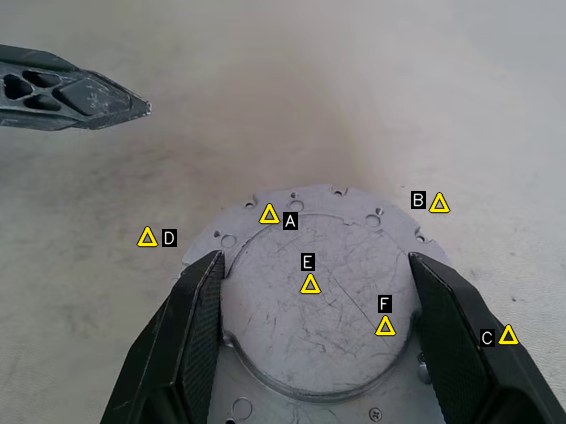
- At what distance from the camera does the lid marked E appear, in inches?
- 3.9 inches.
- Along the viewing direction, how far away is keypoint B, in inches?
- 6.7 inches.
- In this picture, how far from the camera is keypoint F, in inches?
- 3.6 inches.
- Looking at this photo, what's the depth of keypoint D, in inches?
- 6.6 inches.
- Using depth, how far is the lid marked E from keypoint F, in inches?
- 0.9 inches.
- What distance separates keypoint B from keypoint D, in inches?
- 5.6 inches.
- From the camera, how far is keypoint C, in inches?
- 2.7 inches.
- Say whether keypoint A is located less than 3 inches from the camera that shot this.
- No.
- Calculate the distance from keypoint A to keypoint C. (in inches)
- 2.8 inches.
